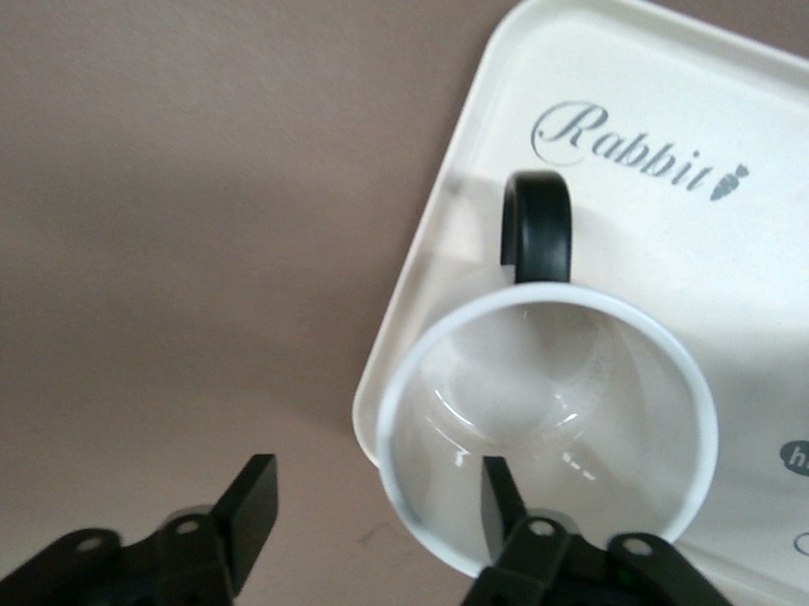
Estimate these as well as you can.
Can you tell whether the handle is farther from the camera or closer to it than the cup? Format: JSON
Answer: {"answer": "closer"}
Quick one: in the image, is the cup down or up from the tray at (670,119)? Format: JSON
Answer: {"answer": "down"}
Would the cup require a move to the left to line up with the stationary gripper? Format: JSON
Answer: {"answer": true}
Camera stays still; the tray at (670,119) moves. Right or left to be horizontally centred? Format: JSON
Answer: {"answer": "left"}
Which is it in the photo: is the tray at (670,119) to the left or to the right of the handle? Format: JSON
Answer: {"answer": "right"}
Is the handle located up or down from the cup, as seen in the picture? Format: JSON
Answer: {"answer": "up"}
